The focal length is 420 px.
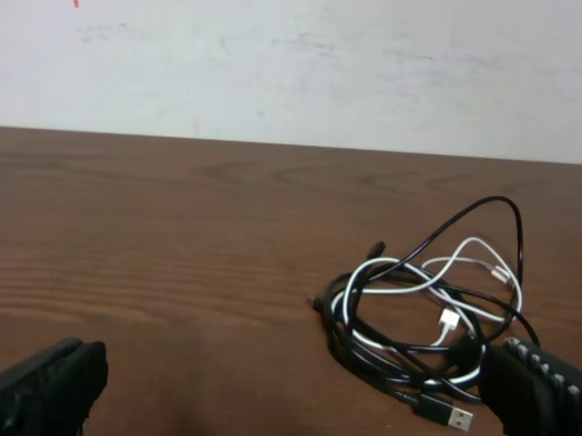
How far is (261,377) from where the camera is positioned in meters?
0.28

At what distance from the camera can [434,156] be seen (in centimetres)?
61.6

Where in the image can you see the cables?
(429, 320)

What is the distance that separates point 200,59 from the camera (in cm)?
54.3

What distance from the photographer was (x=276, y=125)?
59.1 cm

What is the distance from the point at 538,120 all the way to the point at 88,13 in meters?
0.63

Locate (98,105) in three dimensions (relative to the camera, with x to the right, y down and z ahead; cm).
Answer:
(-26.0, -15.3, 56.6)

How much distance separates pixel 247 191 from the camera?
485 millimetres

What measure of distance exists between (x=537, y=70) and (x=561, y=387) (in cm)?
62.0

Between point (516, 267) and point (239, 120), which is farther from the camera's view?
point (239, 120)

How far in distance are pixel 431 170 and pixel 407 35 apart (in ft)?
0.59

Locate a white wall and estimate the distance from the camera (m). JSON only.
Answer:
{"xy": [293, 47], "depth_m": 0.540}

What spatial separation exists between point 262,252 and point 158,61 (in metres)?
0.31

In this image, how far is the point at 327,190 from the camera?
50.5cm

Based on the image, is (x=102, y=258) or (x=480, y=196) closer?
(x=102, y=258)

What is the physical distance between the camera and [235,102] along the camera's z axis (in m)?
0.57

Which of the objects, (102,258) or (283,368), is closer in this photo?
(283,368)

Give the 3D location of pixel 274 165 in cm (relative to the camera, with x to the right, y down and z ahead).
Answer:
(-2.2, -6.8, 54.6)

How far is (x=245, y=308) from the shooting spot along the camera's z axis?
0.33 metres
